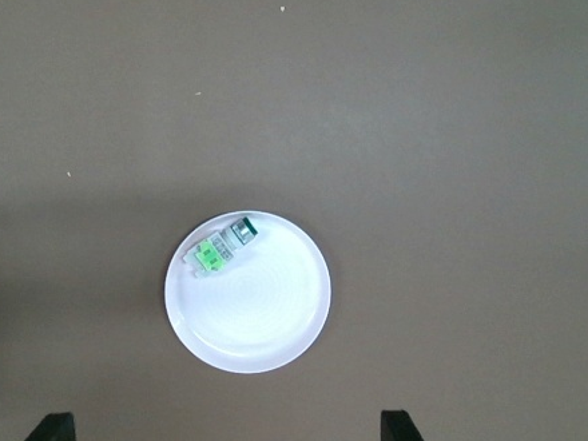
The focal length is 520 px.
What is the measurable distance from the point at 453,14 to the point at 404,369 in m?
0.41

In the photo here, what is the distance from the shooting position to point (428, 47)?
1.918 ft

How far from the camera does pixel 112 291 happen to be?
1.883 feet

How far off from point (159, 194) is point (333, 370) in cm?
28.7

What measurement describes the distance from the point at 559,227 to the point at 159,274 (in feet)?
1.53

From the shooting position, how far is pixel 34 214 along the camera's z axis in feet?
1.82

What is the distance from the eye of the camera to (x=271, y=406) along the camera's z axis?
607 mm

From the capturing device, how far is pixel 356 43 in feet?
1.89

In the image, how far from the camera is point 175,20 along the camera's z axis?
1.812ft

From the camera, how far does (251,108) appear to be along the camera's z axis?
571mm

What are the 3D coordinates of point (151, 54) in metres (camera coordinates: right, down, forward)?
(-0.154, -0.180, 0.553)

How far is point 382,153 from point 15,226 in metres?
0.42

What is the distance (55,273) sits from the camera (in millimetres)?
565

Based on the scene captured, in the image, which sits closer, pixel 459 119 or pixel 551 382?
pixel 459 119

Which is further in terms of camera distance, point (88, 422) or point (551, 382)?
point (551, 382)

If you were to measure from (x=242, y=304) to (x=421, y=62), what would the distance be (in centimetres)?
33.7

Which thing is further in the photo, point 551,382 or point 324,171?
point 551,382

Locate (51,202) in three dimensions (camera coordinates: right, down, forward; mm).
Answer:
(-269, -20, 557)

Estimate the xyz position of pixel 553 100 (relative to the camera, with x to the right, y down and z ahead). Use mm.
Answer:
(294, -136, 606)

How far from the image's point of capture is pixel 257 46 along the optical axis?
564 millimetres

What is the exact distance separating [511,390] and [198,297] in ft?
1.29
